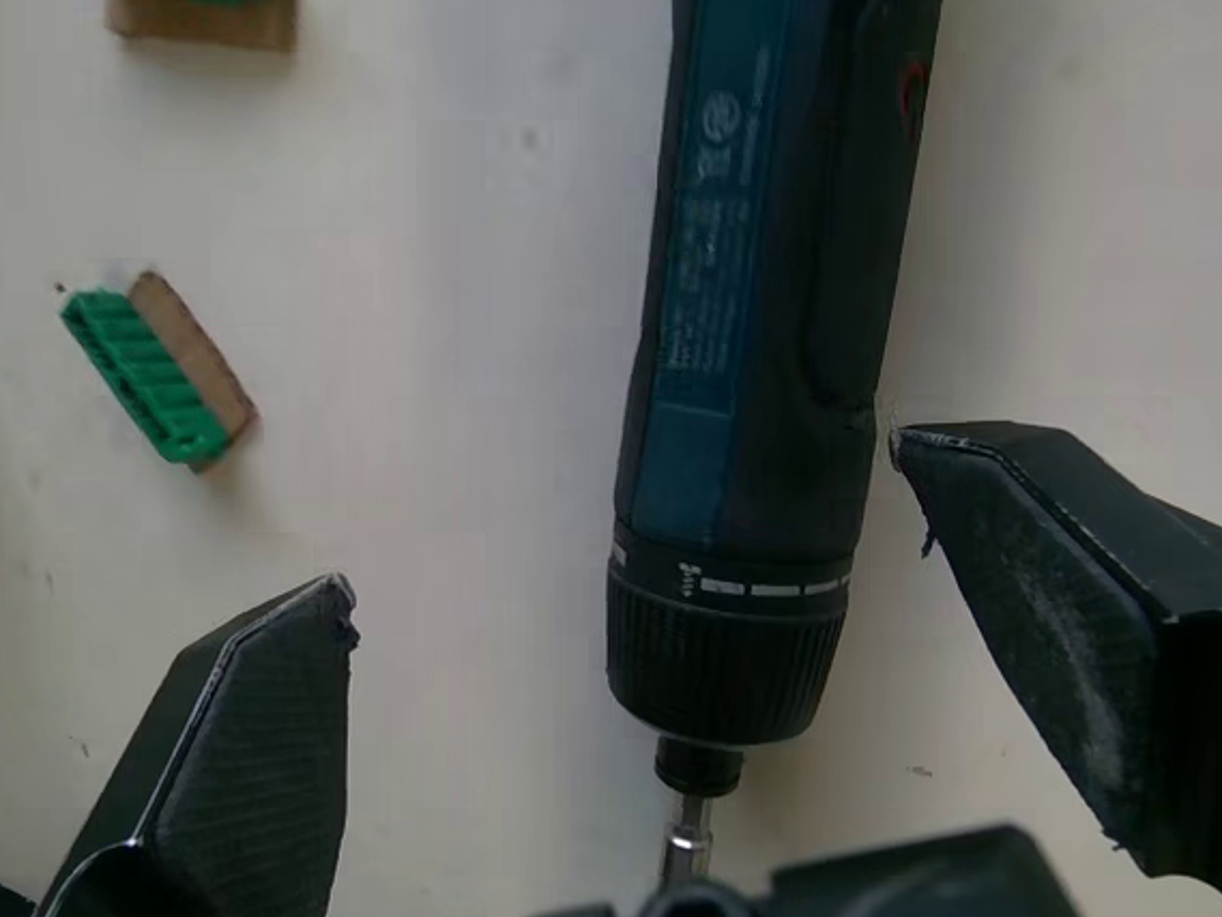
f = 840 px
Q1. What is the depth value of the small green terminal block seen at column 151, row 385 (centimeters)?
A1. 17.8 cm

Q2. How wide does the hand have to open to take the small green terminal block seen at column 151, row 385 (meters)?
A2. 0.013 m

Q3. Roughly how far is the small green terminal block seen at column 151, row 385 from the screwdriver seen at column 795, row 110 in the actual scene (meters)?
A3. 0.139 m

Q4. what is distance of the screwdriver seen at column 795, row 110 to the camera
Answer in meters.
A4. 0.109 m

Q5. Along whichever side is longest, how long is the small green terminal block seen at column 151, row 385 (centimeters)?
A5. 4.4 cm

